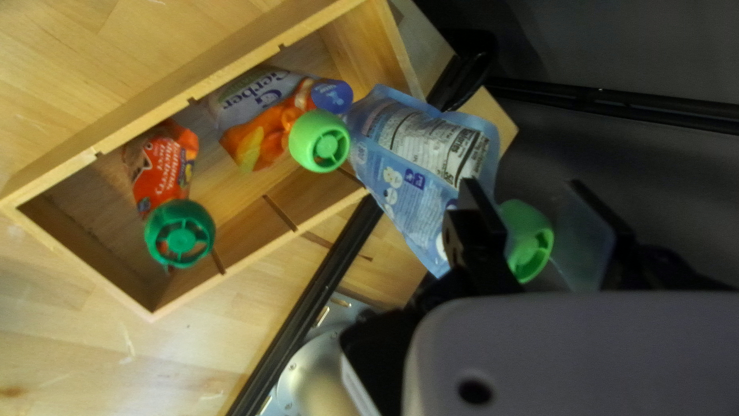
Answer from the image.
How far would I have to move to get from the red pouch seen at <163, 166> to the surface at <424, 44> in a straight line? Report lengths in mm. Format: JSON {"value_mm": 279}
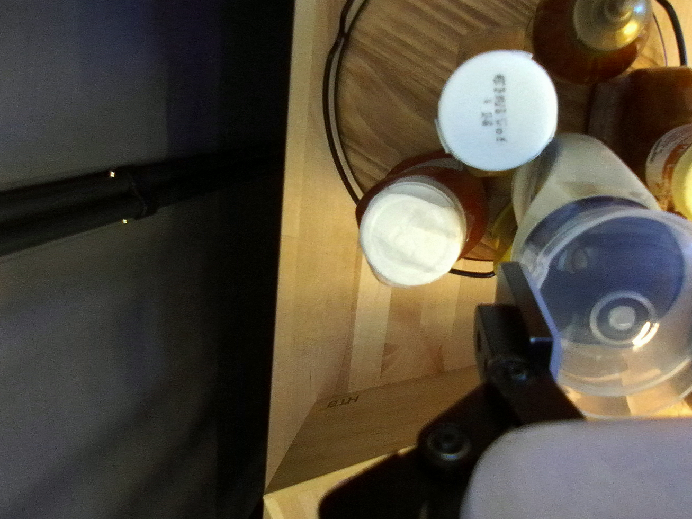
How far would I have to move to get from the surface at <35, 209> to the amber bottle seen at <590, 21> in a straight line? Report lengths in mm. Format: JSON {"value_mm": 404}
